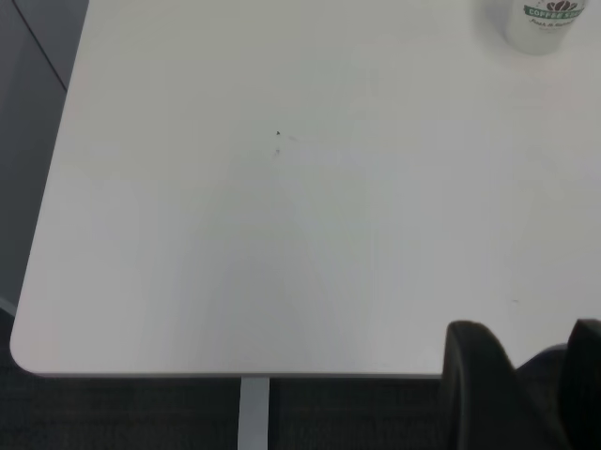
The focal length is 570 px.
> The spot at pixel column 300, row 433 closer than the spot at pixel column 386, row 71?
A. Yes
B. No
B. No
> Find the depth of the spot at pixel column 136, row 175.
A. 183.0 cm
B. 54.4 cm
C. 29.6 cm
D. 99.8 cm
B. 54.4 cm
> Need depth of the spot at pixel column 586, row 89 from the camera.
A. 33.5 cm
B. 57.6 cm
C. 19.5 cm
B. 57.6 cm
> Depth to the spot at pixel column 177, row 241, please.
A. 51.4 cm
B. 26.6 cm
A. 51.4 cm
